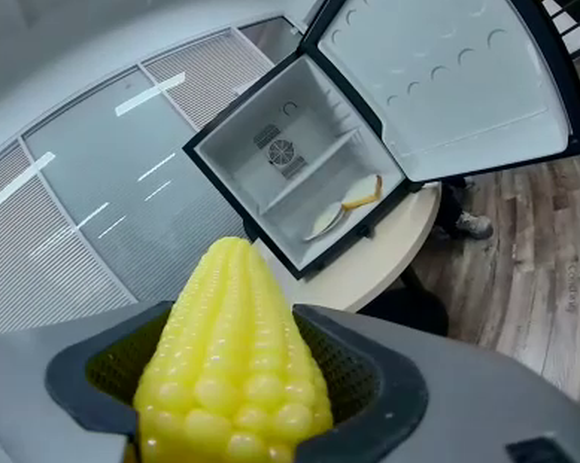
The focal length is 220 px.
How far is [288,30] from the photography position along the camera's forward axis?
7.456 feet

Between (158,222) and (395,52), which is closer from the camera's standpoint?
(395,52)

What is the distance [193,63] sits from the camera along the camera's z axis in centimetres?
153.6

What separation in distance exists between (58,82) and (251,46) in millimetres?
1885

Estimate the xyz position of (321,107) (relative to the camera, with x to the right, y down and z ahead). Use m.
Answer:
(0.108, -0.367, 0.629)

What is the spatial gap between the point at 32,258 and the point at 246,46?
104.96 inches

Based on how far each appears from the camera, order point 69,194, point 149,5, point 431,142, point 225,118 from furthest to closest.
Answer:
point 149,5 → point 69,194 → point 225,118 → point 431,142

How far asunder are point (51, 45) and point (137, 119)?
1237 millimetres

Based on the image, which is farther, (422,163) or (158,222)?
(158,222)

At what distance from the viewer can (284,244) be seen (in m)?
0.597

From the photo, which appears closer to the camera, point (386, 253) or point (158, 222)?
point (386, 253)

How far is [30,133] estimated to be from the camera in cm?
83.1

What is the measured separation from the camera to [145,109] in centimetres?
130.8

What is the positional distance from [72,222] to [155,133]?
873 millimetres

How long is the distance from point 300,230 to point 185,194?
3.461ft

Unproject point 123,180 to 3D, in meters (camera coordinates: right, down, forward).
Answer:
(-1.102, -0.317, 1.205)

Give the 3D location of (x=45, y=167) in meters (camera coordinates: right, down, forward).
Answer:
(-1.621, -0.382, 0.914)

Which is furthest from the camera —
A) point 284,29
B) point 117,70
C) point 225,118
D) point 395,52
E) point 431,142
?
point 284,29

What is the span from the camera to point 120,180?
1195mm

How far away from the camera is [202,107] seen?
154.9cm

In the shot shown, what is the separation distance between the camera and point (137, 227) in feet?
4.074

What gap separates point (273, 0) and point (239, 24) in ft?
3.112

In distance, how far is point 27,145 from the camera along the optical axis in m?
0.826
